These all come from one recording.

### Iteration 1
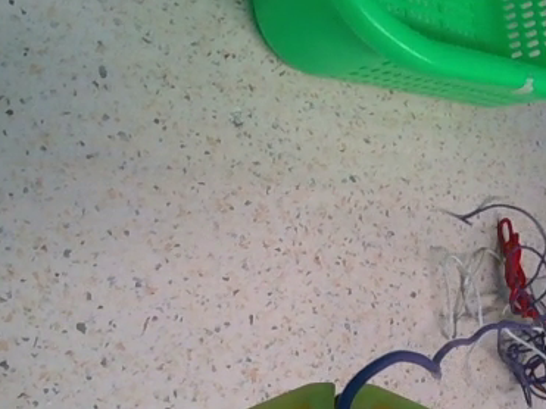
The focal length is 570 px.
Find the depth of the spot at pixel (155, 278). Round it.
10 in
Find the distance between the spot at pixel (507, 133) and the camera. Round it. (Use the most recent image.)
15 in
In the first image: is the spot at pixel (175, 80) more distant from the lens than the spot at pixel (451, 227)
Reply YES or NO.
NO

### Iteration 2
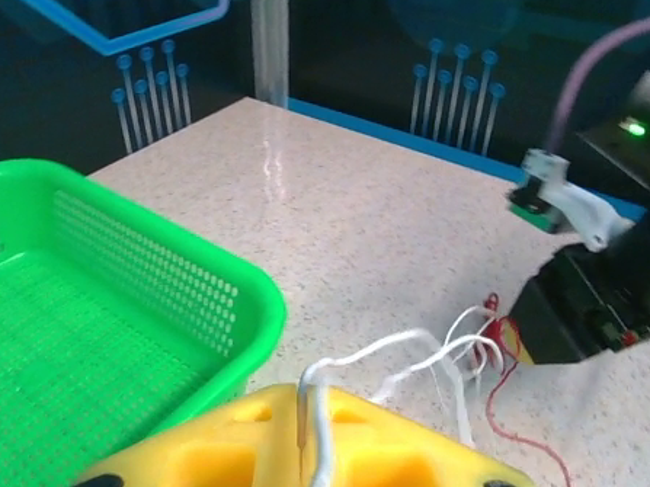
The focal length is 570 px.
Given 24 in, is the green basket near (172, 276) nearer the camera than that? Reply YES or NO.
YES
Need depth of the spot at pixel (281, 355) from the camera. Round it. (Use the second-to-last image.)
10 in
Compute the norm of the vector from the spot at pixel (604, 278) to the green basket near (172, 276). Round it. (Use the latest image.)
12 in

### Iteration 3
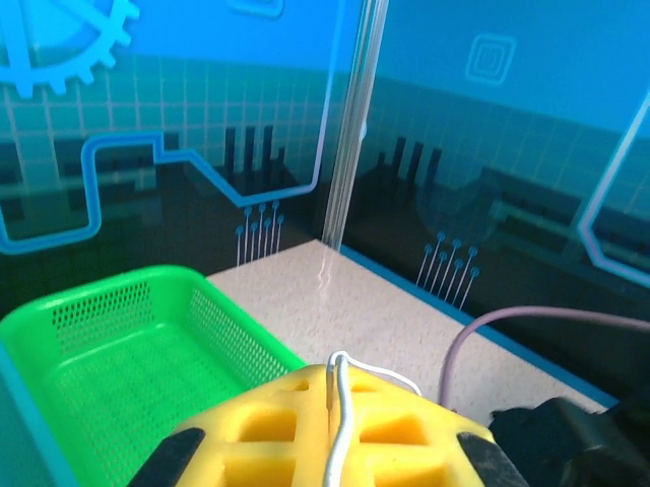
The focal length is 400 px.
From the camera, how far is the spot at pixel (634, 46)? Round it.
22 in
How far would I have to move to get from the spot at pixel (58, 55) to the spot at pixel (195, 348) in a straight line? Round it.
17 in
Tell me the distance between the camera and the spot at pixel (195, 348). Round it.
24 in
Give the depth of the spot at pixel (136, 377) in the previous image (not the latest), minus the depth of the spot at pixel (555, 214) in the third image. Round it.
-9 in

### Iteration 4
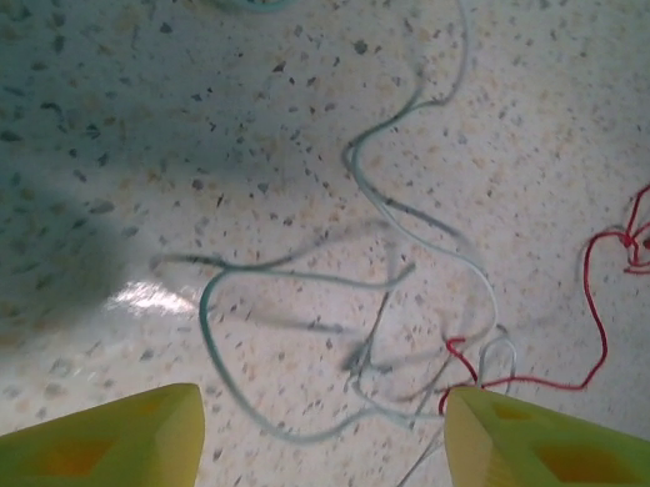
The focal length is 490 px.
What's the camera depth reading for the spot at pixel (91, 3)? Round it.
3 in
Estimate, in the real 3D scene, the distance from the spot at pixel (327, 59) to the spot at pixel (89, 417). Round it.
3 in
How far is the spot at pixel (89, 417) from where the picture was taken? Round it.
3 in

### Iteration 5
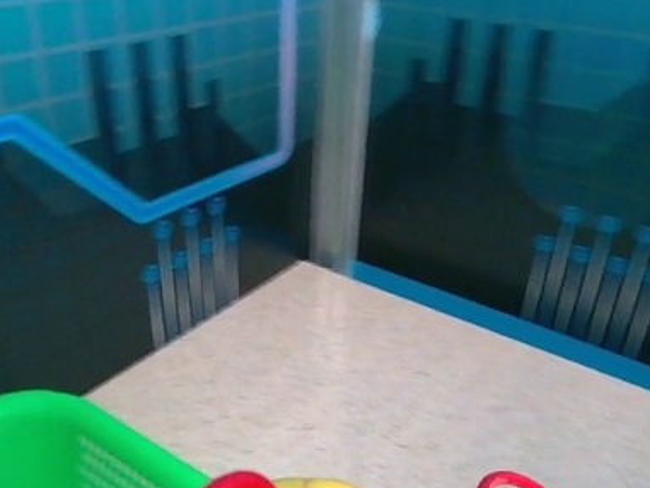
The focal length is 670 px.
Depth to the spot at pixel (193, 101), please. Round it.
24 in
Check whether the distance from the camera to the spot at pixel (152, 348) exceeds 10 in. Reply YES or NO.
YES
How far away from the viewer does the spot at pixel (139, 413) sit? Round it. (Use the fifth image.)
22 in
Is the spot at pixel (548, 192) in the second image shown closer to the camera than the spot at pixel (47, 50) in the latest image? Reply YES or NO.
YES
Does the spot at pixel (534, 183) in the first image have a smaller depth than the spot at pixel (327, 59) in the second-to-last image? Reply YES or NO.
NO
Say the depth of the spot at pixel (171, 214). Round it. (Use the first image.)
10 in
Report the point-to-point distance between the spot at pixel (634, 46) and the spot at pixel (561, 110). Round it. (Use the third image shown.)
5 in
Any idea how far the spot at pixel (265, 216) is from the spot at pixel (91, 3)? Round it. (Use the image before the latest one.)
2 in
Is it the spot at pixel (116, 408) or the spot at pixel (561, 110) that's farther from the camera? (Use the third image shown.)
The spot at pixel (561, 110)
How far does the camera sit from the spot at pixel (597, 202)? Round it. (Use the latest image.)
26 in
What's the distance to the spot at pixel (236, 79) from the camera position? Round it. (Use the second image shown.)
34 in
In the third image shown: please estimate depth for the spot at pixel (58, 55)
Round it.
19 in
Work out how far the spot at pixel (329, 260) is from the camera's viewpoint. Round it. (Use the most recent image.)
33 in
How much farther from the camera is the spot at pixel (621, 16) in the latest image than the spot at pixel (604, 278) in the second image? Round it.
10 in
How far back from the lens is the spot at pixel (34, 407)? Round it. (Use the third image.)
15 in
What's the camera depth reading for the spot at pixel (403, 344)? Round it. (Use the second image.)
20 in
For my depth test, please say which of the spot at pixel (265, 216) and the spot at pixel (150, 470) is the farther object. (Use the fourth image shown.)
The spot at pixel (265, 216)
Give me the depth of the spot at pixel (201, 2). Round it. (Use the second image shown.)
30 in
